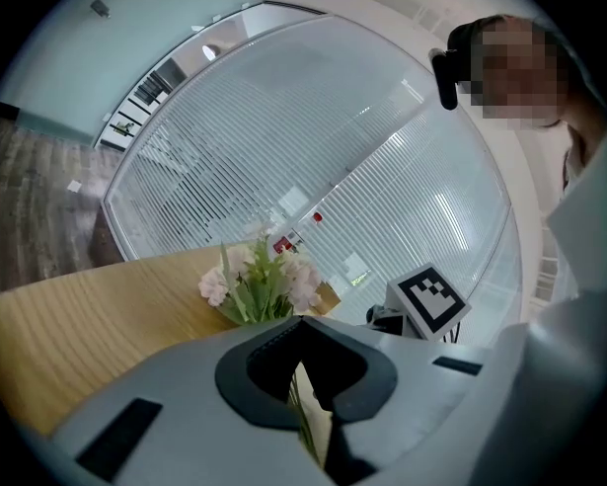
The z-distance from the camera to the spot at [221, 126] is 51.9 cm.
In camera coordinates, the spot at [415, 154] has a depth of 56.8 cm.
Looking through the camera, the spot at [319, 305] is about 46.8 cm away.
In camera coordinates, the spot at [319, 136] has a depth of 54.2 cm.
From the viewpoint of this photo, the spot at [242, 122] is 52.1 cm away.
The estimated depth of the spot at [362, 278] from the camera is 61.9 cm.
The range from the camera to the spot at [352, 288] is 62.2 cm.
